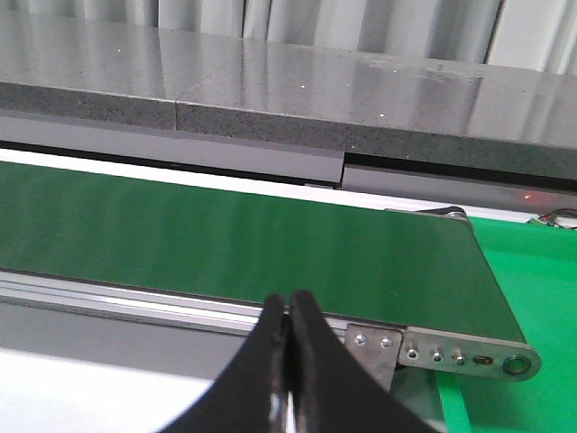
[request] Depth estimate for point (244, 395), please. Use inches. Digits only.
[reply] 2.8
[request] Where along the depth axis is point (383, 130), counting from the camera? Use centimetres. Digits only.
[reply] 54.9
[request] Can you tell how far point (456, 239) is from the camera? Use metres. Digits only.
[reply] 0.370
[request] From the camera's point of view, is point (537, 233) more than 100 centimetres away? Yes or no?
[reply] No.
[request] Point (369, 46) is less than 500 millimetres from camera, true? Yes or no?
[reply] No.
